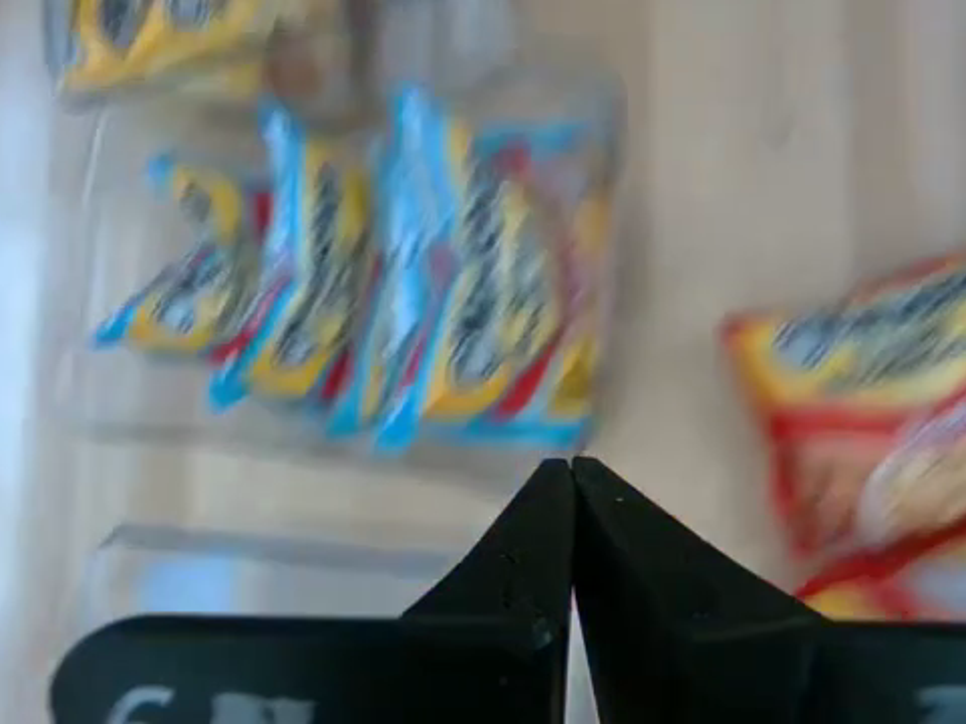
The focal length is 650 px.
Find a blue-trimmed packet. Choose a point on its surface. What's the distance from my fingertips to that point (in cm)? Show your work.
Where the fingertips would meet: at (565, 483), depth ~ 11.0 cm
Blue-trimmed packet: at (290, 363), depth ~ 28.2 cm
Ahead = object depth - fingertip depth = 28.2 - 11.0 = 17.2 cm
Right of the fingertips ~ -10.3 cm
Down from the fingertips ~ -2.2 cm
Straight-line distance = sqrt(ahead**2 + right**2 + down**2) = sqrt(17.2**2 + (-10.3)**2 + (-2.2)**2) = 20.2 cm
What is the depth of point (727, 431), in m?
0.317
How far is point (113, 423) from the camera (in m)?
0.427
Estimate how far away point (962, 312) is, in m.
0.263
